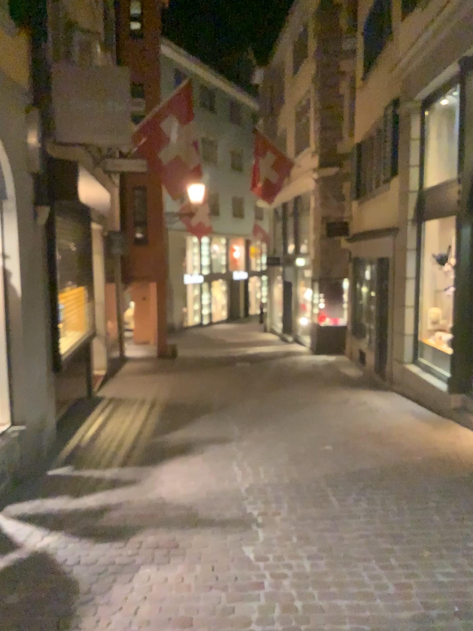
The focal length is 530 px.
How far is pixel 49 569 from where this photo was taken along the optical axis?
3.09 meters

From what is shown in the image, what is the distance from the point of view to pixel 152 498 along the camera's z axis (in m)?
4.18

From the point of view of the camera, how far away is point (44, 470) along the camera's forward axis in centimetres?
472

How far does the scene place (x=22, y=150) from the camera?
4.85 meters

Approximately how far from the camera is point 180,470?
4801 mm

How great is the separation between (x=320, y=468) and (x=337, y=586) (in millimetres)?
1972

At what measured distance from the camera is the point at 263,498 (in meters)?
4.20

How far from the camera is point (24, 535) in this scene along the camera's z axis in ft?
11.5

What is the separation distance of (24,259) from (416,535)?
3.89 meters

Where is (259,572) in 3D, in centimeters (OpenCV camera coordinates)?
(13, 152, 307)

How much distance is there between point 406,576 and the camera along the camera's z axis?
3031mm

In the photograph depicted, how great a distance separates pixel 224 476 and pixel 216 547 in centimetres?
133

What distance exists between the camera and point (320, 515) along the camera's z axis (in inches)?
152

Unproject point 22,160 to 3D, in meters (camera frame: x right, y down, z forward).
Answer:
(-1.94, -1.35, 4.84)

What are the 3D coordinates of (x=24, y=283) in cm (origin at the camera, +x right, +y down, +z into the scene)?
(-191, -23, 482)
